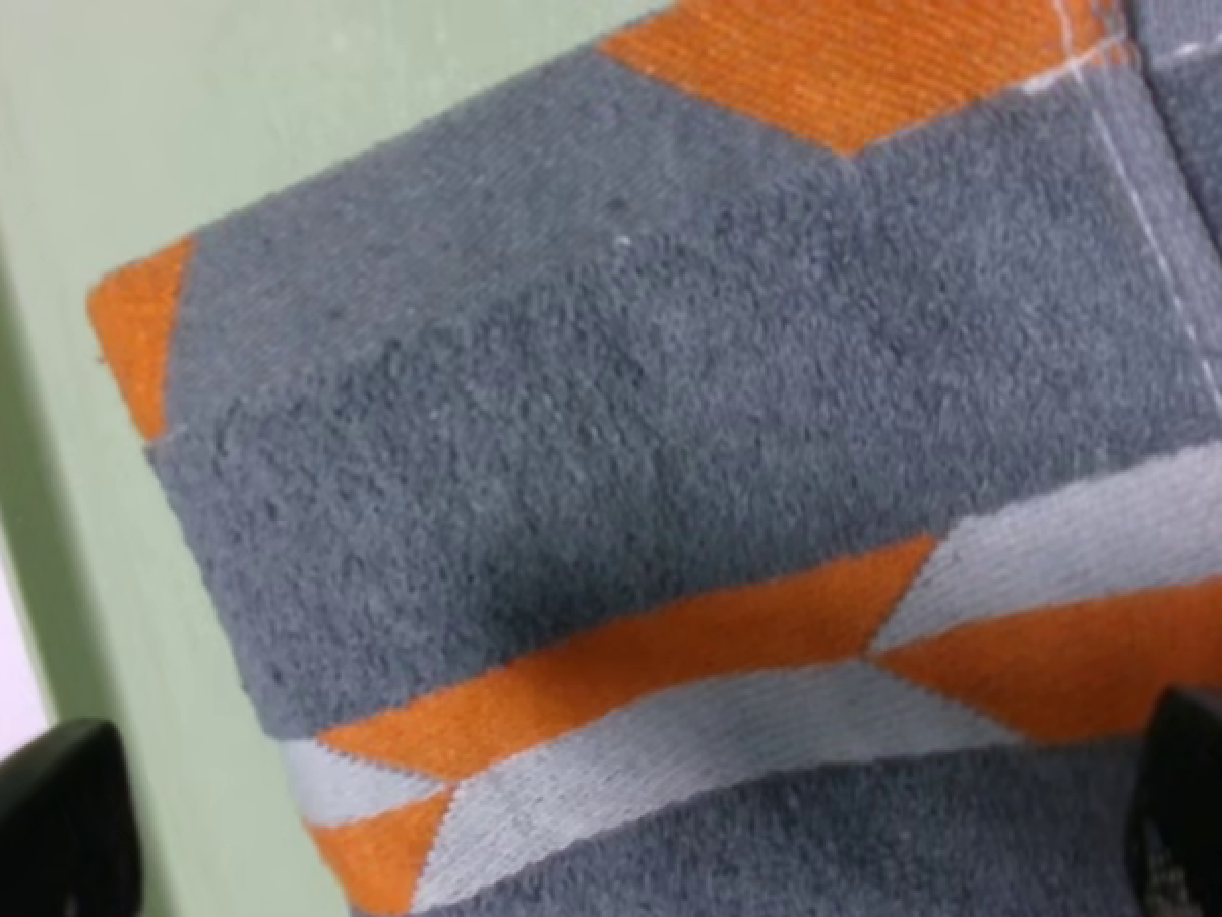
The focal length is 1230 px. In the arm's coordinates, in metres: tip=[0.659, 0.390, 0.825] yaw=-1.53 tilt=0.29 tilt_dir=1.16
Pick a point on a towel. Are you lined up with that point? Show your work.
Towel: pixel (692, 468)
Where the gripper would land: (701, 612)
Gap right in the image ≈ -0.001 m
Gap up in the image ≈ 0.022 m
Image right, in the arm's axes = (cos(yaw), sin(yaw)) = (cos(-1.53), sin(-1.53)) = (0.041, -0.999)
Image up, in the arm's axes = (-sin(yaw), cos(yaw)) = (0.999, 0.041)
Move = gap right × image right + gap up × image up = -0.001 × (0.041, -0.999) + 0.022 × (0.999, 0.041) = (0.022, 0.002) m
Goal = tip + move = (0.659, 0.390) + (0.022, 0.002) = (0.681, 0.392) m
Length of the move = √(0.022² + 0.002²) = 0.022 m
Lined up (within 0.02 m)? 0.022 ≥ 0.02, so no
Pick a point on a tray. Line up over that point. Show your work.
Tray: pixel (35, 405)
Where the gripper would land: (701, 612)
Gap right in the image ≈ -0.131 m
Gap up in the image ≈ 0.016 m
Image right, in the arm's axes = (cos(yaw), sin(yaw)) = (cos(-1.53), sin(-1.53)) = (0.041, -0.999)
Image up, in the arm's axes = (-sin(yaw), cos(yaw)) = (0.999, 0.041)
Move = gap right × image right + gap up × image up = -0.131 × (0.041, -0.999) + 0.016 × (0.999, 0.041) = (0.011, 0.132) m
Goal = tip + move = (0.659, 0.390) + (0.011, 0.132) = (0.670, 0.522) m
Length of the move = √(0.011² + 0.132²) = 0.132 m
Lined up already (within 0.02 m)? 0.132 ≥ 0.02, so no
